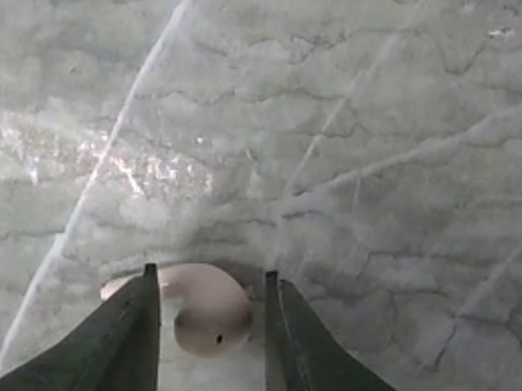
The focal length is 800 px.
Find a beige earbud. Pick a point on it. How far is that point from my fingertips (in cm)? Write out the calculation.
Where the fingertips would meet: at (208, 299), depth: about 14.9 cm
Beige earbud: at (211, 325), depth: about 15.5 cm
Ahead = object depth - fingertip depth = 15.5 - 14.9 = 0.6 cm
Right of the fingertips: about 0.0 cm
Down from the fingertips: about 0.6 cm
Distance = sqrt(ahead^2 + right^2 + down^2) = sqrt(0.6^2 + 0.0^2 + 0.6^2) = 0.8 cm
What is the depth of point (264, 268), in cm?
15.6
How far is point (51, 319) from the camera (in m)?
0.17
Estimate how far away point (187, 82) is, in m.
0.15
